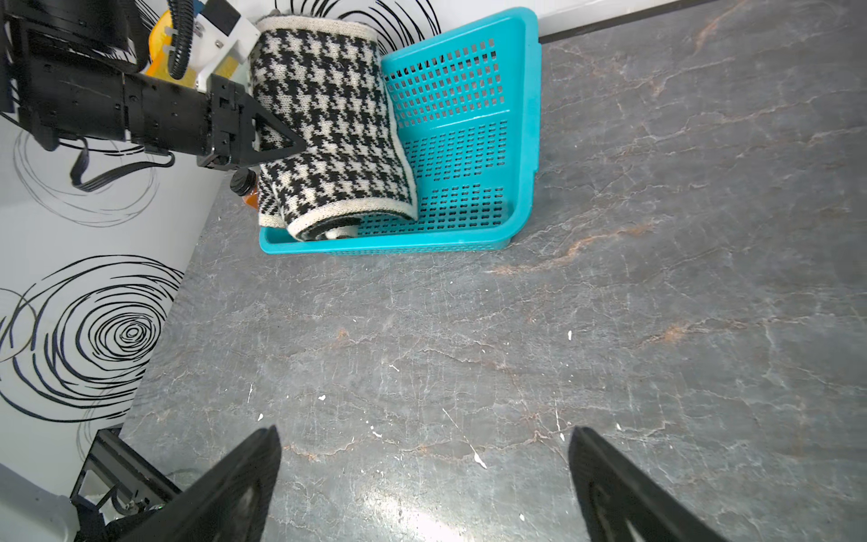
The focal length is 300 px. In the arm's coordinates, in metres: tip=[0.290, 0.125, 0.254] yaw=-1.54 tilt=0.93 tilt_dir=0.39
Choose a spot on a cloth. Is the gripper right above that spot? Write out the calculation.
Cloth: at (317, 83)
Going straight down, the gripper lands at: (535, 416)
Offset right in the image ≈ -0.184 m
Offset up in the image ≈ 0.341 m
Image right, in the arm's axes = (cos(yaw), sin(yaw)) = (cos(-1.54), sin(-1.54)) = (0.031, -1.000)
Image up, in the arm's axes = (-sin(yaw), cos(yaw)) = (1.000, 0.031)
Move = offset right × image right + offset up × image up = -0.184 × (0.031, -1.000) + 0.341 × (1.000, 0.031) = (0.335, 0.195) m
New position = tip + move = (0.290, 0.125) + (0.335, 0.195) = (0.625, 0.320) m
Distance to move = √(0.335² + 0.195²) = 0.388 m
Lined up (within 0.02 m)? 0.388 ≥ 0.02, so no
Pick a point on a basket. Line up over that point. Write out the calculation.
Basket: at (465, 80)
Going straight down, the gripper lands at: (535, 416)
Offset right in the image ≈ -0.032 m
Offset up in the image ≈ 0.383 m
Image right, in the arm's axes = (cos(yaw), sin(yaw)) = (cos(-1.54), sin(-1.54)) = (0.031, -1.000)
Image up, in the arm's axes = (-sin(yaw), cos(yaw)) = (1.000, 0.031)
Move = offset right × image right + offset up × image up = -0.032 × (0.031, -1.000) + 0.383 × (1.000, 0.031) = (0.382, 0.044) m
New position = tip + move = (0.290, 0.125) + (0.382, 0.044) = (0.672, 0.169) m
Distance to move = √(0.382² + 0.044²) = 0.385 m
Already lined up (within 0.02 m)? 0.385 ≥ 0.02, so no
